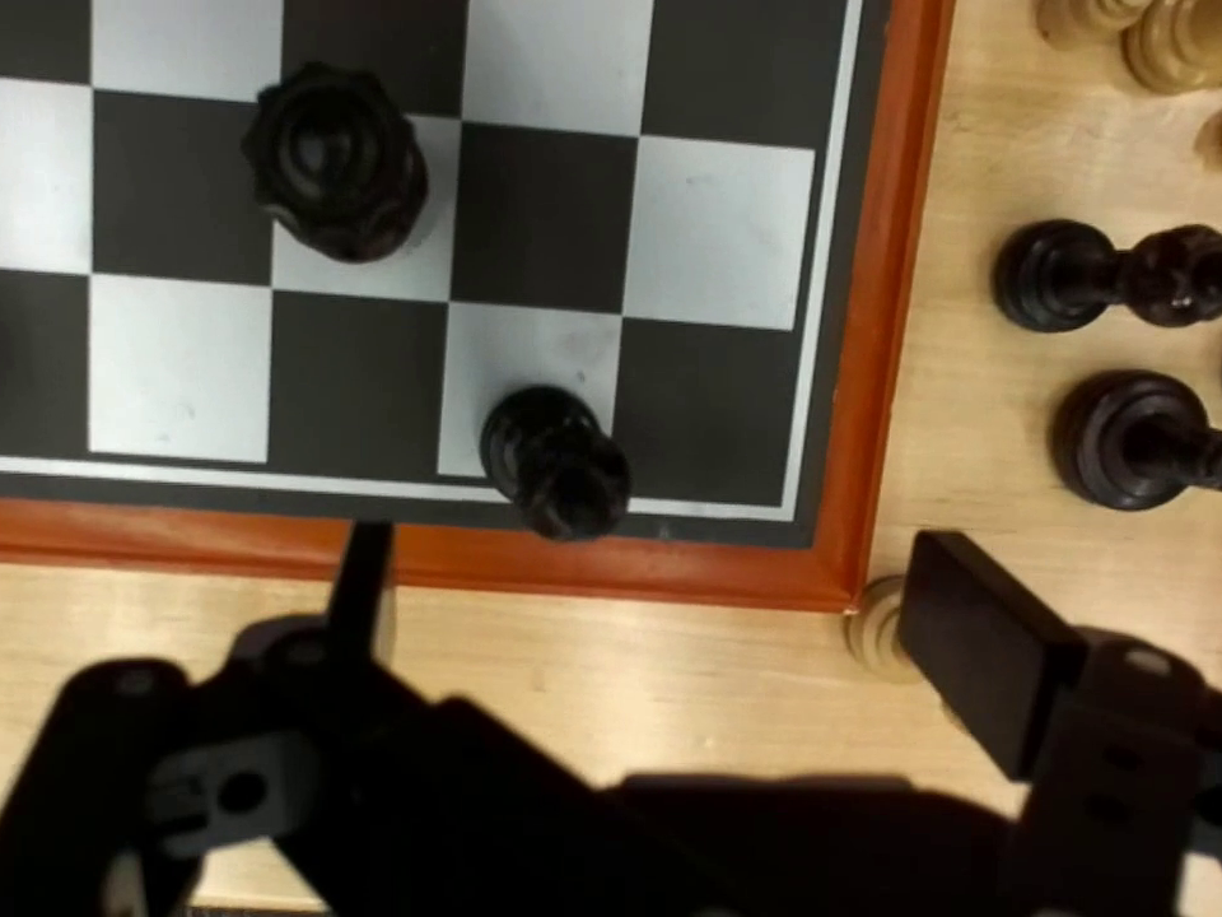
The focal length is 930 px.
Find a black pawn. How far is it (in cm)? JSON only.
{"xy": [556, 462], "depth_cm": 17.3}
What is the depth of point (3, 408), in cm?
21.3
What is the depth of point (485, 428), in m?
0.217
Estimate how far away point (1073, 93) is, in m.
0.230
